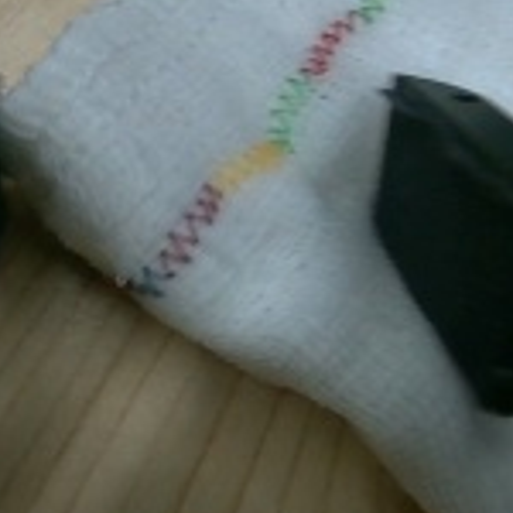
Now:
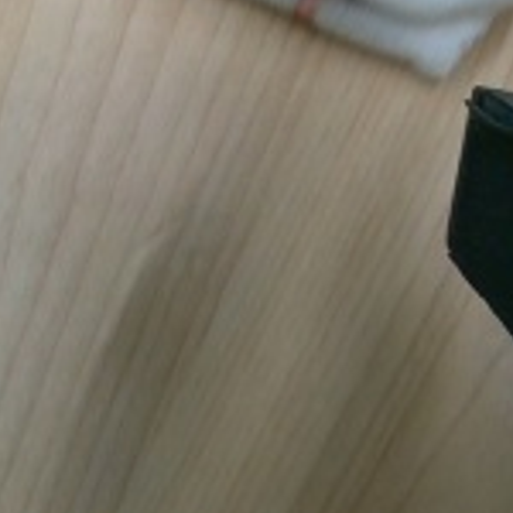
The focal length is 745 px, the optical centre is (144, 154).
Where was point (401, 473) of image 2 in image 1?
out of view
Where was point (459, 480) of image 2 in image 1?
out of view
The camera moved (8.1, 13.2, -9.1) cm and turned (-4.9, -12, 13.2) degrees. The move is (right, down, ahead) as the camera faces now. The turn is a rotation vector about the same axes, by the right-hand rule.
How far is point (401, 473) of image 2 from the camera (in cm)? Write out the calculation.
Match in image 1: out of view, so can't triangulate
Depth by eye: about 11.6 cm
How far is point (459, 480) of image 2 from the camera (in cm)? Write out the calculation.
Match in image 1: out of view, so can't triangulate
Depth by eye: about 11.4 cm
